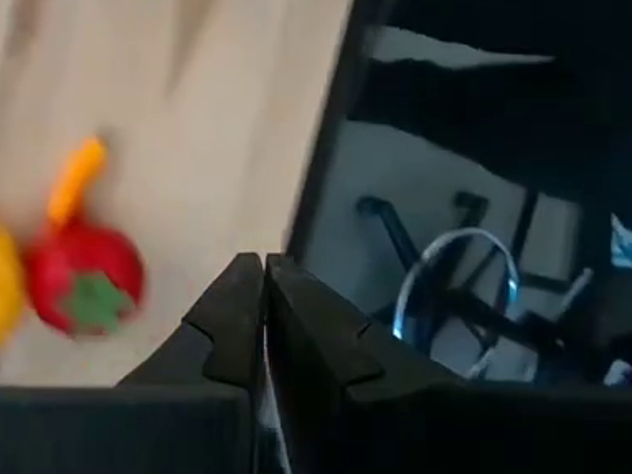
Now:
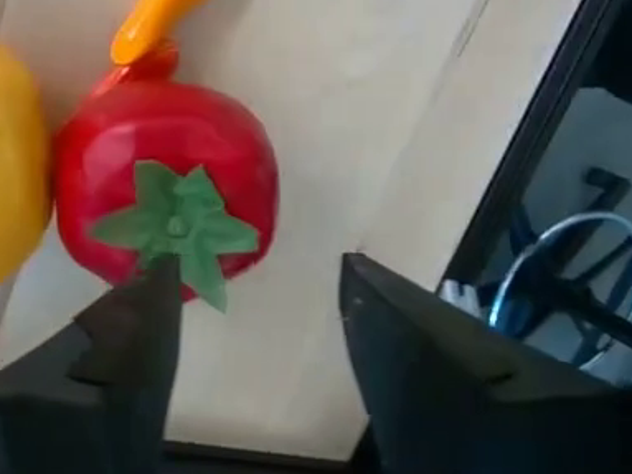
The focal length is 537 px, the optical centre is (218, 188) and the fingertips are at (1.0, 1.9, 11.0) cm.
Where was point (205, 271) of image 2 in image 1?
[109, 320]
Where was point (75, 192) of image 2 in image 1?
[41, 289]
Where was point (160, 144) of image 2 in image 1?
[81, 263]
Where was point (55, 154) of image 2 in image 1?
[28, 270]
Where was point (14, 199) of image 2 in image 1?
[11, 297]
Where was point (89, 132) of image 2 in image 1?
[45, 262]
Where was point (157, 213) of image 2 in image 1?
[82, 296]
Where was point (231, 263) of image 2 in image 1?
[124, 311]
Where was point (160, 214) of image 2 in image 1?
[84, 296]
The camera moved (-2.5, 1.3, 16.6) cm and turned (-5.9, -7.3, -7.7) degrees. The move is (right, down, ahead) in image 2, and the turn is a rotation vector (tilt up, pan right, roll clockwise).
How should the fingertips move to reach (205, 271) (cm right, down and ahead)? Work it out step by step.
Match in image 1: (109, 320)
Lens distortion: small
With the camera's turn undone = (109, 320) rotated by (5.9, 7.3, 7.7) degrees = (168, 250)
Shift in x = 168 − 205 = -37 px
Pixels from centre = 168 − 218 = -50 px
Depth = (focal length × move right − pixels from centre × move ahead) ÷ shift = (537 × (-2.5) − (-50) × 16.6) ÷ (-37) = (-1342.5 − (-830)) ÷ (-37) = -512.5 ÷ (-37) = 13.9 cm
Right of the camera = (x − centre x) × depth ÷ focal length = (205 − 218) × 13.9 ÷ 537 = -0.3 cm
Down from the camera = (y − centre y) × depth ÷ focal length = (271 − 188) × 13.9 ÷ 537 = 2.1 cm
Offset = (right, down, depth) − fingertips = (-0.3, 2.1, 13.9) − (1.0, 1.9, 11.0) = (-1.3, 0.2, 2.9) cm
Is that point where the fingertips would close? no
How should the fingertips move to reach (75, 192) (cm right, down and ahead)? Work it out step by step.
Match in image 1: (41, 289)
Lens distortion: small
With the camera's turn undone = (41, 289) rotated by (5.9, 7.3, 7.7) degrees = (108, 211)
Shift in x = 108 − 75 = 33 px
Pixels from centre = 108 − 218 = -110 px
Depth = (focal length × move right − pixels from centre × move ahead) ÷ shift = (537 × (-2.5) − (-110) × 16.6) ÷ 33 = (-1342.5 − (-1826)) ÷ 33 = 483.5 ÷ 33 = 14.7 cm
Right of the camera = (x − centre x) × depth ÷ focal length = (75 − 218) × 14.7 ÷ 537 = -3.9 cm
Down from the camera = (y − centre y) × depth ÷ focal length = (192 − 188) × 14.7 ÷ 537 = 0.1 cm
Offset = (right, down, depth) − fingertips = (-3.9, 0.1, 14.7) − (1.0, 1.9, 11.0) = (-4.9, -1.8, 3.7) cm
Is that point where the fingertips would close? no
